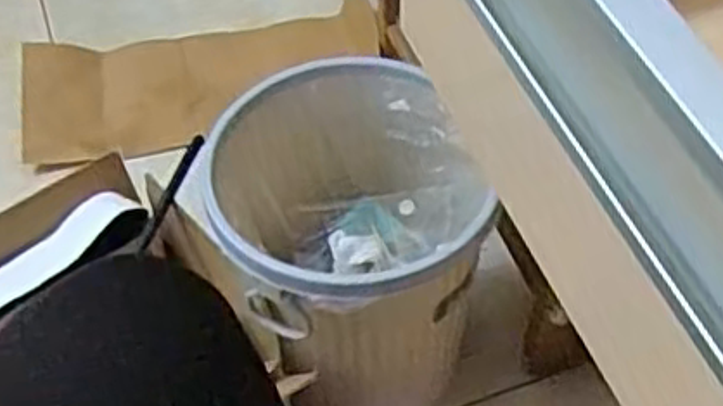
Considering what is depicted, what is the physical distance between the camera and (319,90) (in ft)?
2.81

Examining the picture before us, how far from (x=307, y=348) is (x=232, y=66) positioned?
21.38 inches

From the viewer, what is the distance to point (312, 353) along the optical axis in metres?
0.79

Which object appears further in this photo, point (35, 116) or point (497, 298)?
point (35, 116)

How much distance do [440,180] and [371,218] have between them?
0.240 ft

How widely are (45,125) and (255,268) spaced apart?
0.54 meters

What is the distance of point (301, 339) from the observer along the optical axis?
2.558 ft

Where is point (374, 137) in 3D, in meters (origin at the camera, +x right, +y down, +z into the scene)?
(0.012, -0.058, 0.876)

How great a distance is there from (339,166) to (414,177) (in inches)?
2.64

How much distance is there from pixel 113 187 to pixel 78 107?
0.33m

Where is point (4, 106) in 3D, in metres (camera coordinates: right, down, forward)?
(-0.422, -0.115, 1.199)

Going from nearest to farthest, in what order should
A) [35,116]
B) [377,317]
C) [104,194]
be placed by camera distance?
[377,317] < [104,194] < [35,116]

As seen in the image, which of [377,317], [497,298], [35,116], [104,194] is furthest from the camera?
[35,116]

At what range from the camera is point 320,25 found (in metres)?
1.26

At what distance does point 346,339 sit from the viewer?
0.79 m

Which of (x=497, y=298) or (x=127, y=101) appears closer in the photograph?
(x=497, y=298)

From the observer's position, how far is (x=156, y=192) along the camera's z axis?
0.84 meters

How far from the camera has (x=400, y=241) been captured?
908mm

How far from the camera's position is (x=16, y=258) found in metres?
0.85

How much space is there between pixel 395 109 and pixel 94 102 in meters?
0.47

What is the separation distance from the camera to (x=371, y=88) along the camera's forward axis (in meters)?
0.85

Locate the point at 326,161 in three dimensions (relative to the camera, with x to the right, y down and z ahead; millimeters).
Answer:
(-31, -37, 890)
